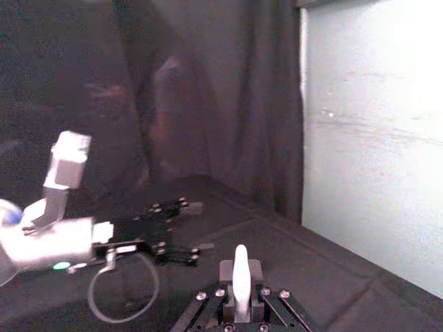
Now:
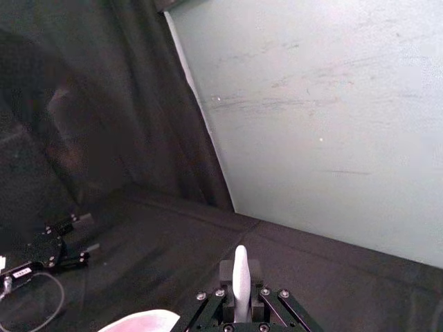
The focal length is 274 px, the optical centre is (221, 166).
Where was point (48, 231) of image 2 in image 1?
[157, 209]
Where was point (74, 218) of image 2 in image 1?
[183, 203]
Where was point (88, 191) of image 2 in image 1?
[165, 170]
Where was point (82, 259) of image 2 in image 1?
[194, 257]
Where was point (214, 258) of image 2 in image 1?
[332, 302]
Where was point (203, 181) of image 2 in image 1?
[280, 196]
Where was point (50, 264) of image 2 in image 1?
[161, 251]
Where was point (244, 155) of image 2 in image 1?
[338, 182]
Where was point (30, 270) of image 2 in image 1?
[134, 249]
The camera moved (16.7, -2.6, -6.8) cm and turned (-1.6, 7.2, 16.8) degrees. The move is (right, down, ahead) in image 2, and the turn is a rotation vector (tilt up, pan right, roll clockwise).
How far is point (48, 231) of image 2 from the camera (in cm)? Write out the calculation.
Same point in image 1: (157, 209)
Lens distortion: small
Without the rotation = (157, 209) rotated by (1.6, -7.2, -16.8) degrees = (135, 225)
Shift in x = 135 − 48 = 87 px
Pixels from centre = 135 − 221 = -86 px
Depth = (focal length × move right − pixels from centre × move ahead) ÷ shift = (274 × 16.7 − (-86) × (-6.8)) ÷ 87 = (4575.8 − 584.8) ÷ 87 = 3991 ÷ 87 = 45.9 cm
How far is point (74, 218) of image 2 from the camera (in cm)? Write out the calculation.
Same point in image 1: (183, 203)
Lens distortion: small
Without the rotation = (183, 203) rotated by (1.6, -7.2, -16.8) degrees = (159, 211)
Shift in x = 159 − 74 = 85 px
Pixels from centre = 159 − 221 = -62 px
Depth = (focal length × move right − pixels from centre × move ahead) ÷ shift = (274 × 16.7 − (-62) × (-6.8)) ÷ 85 = (4575.8 − 421.6) ÷ 85 = 4154.2 ÷ 85 = 48.9 cm
